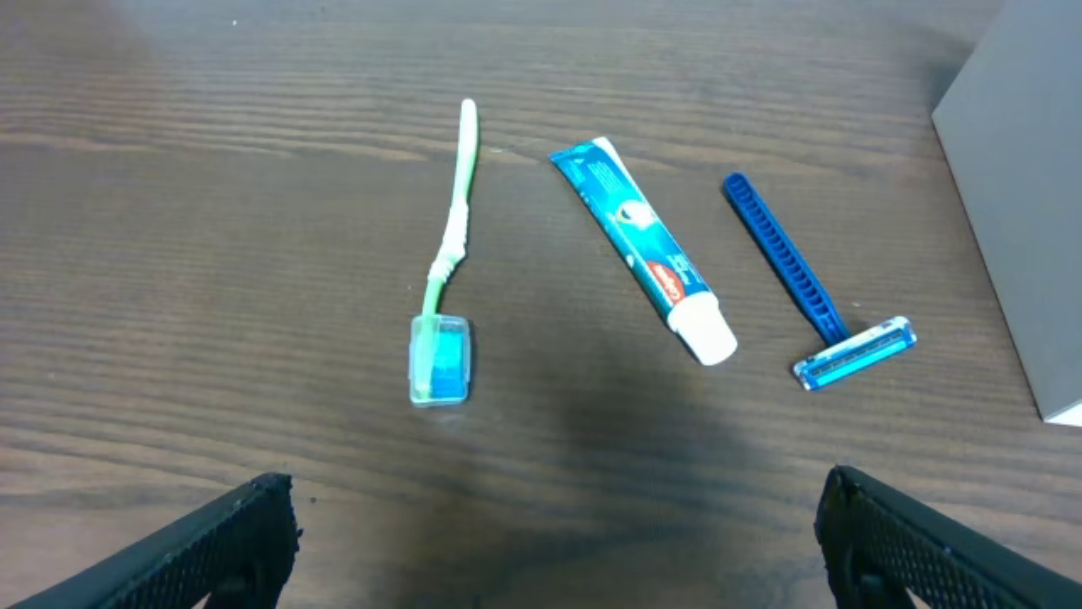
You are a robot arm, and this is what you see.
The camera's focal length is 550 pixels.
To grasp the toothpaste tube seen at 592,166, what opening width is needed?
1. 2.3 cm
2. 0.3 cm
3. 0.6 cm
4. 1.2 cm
1
